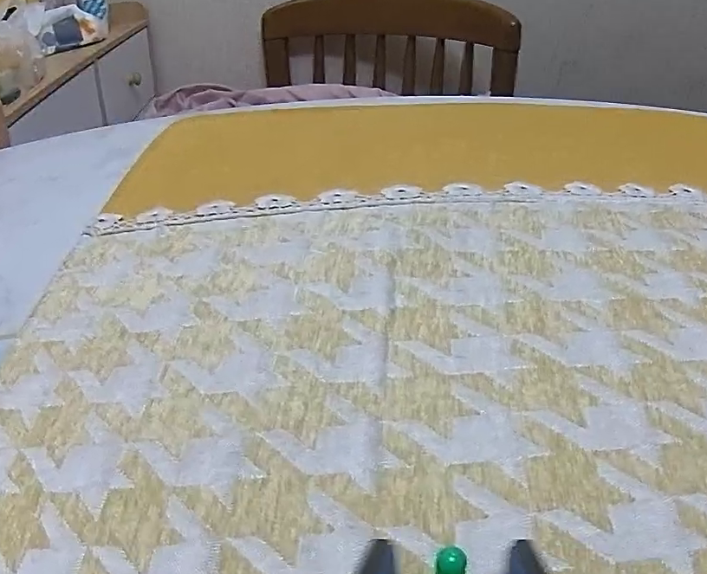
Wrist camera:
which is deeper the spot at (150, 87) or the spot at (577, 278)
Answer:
The spot at (150, 87)
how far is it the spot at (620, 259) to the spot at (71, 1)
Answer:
97.5 centimetres
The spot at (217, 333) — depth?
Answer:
26.2 centimetres
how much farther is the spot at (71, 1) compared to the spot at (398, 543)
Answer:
74.5 centimetres
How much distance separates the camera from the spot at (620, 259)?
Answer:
29.6 centimetres
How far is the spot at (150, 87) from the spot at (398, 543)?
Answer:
108.5 centimetres
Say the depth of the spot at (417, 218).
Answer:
33.2 centimetres
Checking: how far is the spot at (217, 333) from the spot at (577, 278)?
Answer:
15.9 centimetres
